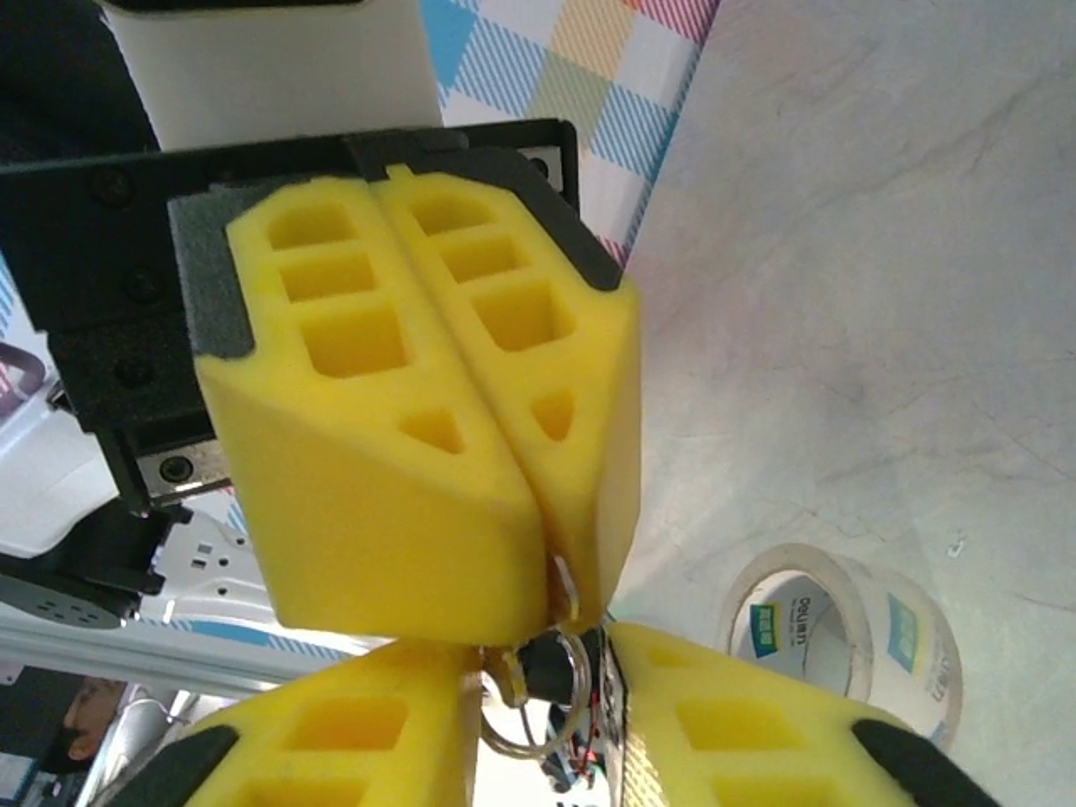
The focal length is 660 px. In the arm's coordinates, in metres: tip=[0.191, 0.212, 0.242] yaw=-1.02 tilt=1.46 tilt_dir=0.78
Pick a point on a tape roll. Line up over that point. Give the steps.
Tape roll: at (834, 601)
Where the gripper would land: right of the picture
Offset right in the picture ≈ -0.086 m
Offset up in the picture ≈ 0.109 m
Picture right, in the arm's axes = (cos(yaw), sin(yaw)) = (cos(-1.02), sin(-1.02)) = (0.523, -0.852)
Picture up, in the arm's axes = (-sin(yaw), cos(yaw)) = (0.852, 0.523)
Move = offset right · picture right + offset up · picture up = -0.086 · (0.523, -0.852) + 0.109 · (0.852, 0.523) = (0.048, 0.130) m
New position = tip + move = (0.191, 0.212) + (0.048, 0.130) = (0.239, 0.342) m
Length of the move = √(0.048² + 0.130²) = 0.139 m
Lined up before the move (within 0.02 m)? 0.139 ≥ 0.02, so no
